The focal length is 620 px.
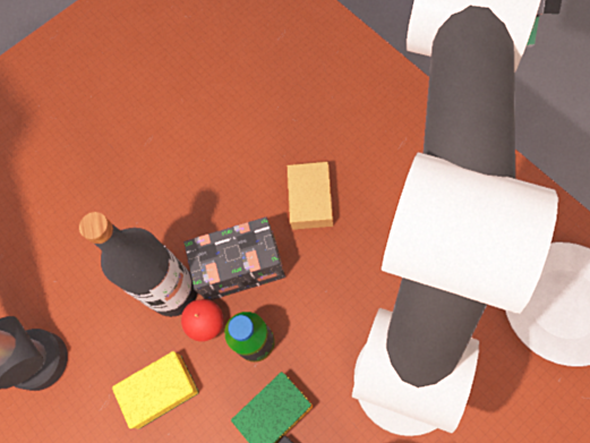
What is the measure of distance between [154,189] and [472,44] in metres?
0.590

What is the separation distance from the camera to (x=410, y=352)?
0.626 m

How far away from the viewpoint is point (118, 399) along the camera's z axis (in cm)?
85.6

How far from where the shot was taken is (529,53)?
5.616 feet

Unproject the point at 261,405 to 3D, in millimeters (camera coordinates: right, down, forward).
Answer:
(-45, 246, 840)

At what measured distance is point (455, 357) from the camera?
62.8 cm

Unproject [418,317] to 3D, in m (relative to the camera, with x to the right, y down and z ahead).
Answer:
(0.116, 0.090, 0.581)

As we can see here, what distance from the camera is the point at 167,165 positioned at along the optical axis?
3.329ft

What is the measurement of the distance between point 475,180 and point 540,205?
0.054 meters

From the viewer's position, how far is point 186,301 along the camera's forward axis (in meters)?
0.900

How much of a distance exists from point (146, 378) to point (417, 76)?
0.634m

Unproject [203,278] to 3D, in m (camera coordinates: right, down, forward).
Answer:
(-0.127, 0.078, 0.861)

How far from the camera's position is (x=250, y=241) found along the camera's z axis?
872 mm

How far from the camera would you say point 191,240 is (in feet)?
2.892

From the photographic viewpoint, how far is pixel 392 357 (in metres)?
0.662

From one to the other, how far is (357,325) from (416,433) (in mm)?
166

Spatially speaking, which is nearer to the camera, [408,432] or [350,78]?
[408,432]

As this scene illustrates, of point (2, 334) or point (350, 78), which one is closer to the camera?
point (2, 334)

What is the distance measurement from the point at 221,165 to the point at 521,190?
23.55 inches

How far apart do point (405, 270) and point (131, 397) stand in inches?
19.87
